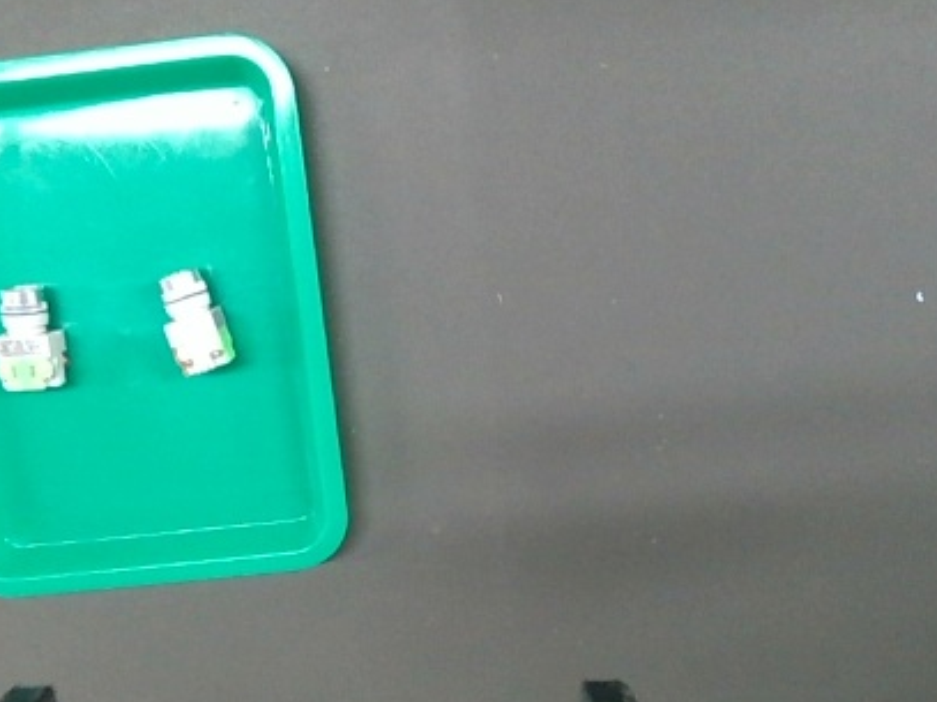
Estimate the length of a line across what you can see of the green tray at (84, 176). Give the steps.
Physical span: about 33.3 cm
Opposite edges: (69, 55), (134, 585)
Span in the image = sqrt((134 - 69)^2 + (585 - 55)^2) = 534 px
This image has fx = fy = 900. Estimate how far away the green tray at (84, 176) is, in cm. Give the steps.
Depth = focal length * physical span / span in the image = 900 * 33.3 / 534 = 56.1 cm
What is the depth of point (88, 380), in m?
0.585
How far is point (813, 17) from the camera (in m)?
0.530
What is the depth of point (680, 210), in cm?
55.7
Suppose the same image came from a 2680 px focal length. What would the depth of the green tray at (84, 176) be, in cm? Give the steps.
Depth = focal length * physical span / span in the image = 2680 * 33.3 / 534 = 167.1 cm
